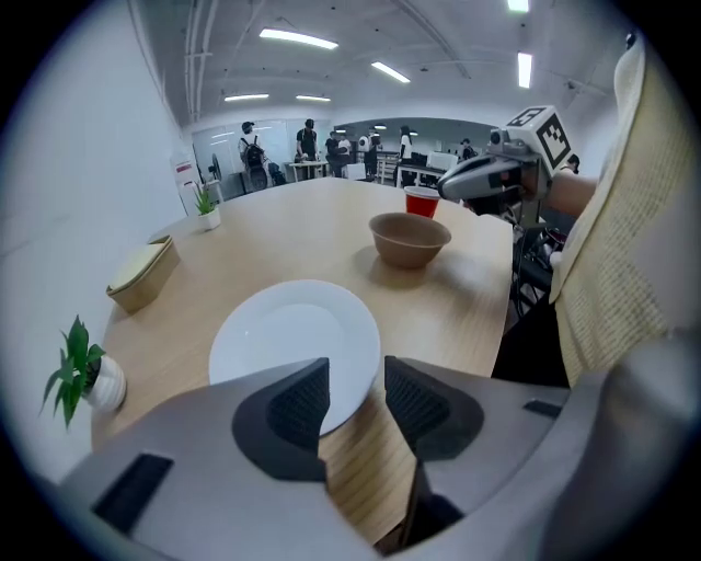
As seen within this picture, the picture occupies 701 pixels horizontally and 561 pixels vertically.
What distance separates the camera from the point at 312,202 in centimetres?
48.7

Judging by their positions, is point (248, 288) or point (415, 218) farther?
point (415, 218)

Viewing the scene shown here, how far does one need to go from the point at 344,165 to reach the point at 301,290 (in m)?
2.95

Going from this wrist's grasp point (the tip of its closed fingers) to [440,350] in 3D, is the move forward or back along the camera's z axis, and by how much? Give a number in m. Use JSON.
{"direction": "forward", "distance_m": 0.024}

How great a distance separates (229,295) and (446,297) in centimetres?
27.4

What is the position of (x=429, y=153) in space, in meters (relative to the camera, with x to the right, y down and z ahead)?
(1.193, -1.965, 2.101)

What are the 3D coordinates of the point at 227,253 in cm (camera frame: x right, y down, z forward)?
(-23.9, -4.7, 26.5)

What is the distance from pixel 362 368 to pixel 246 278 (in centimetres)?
19.7

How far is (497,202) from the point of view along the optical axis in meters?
0.19

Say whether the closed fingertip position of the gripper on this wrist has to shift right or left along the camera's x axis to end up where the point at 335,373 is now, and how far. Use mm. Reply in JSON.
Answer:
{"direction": "left", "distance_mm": 23}

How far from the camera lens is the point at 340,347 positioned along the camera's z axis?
136 millimetres

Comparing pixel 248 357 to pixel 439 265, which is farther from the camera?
pixel 439 265

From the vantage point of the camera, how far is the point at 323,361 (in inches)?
3.50

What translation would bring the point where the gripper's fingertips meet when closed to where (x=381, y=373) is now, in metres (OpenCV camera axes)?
(0.014, 0.023, 0.012)

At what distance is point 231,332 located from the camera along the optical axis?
5.42 inches

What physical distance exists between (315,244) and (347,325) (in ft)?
0.58

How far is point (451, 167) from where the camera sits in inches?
78.87

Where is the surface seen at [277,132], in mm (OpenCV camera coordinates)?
(-2278, -4382, 3700)

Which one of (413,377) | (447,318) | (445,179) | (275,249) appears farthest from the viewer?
(275,249)

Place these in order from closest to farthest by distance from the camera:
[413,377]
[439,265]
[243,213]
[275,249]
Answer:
1. [413,377]
2. [439,265]
3. [275,249]
4. [243,213]

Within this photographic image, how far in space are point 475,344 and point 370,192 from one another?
614 millimetres

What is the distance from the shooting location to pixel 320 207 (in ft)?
1.45

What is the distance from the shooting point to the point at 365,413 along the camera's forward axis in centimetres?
9.8

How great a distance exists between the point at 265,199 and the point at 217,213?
0.726 feet

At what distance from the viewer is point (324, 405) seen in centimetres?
8.1

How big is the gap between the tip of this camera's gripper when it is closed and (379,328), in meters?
0.05

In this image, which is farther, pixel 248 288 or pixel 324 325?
pixel 248 288
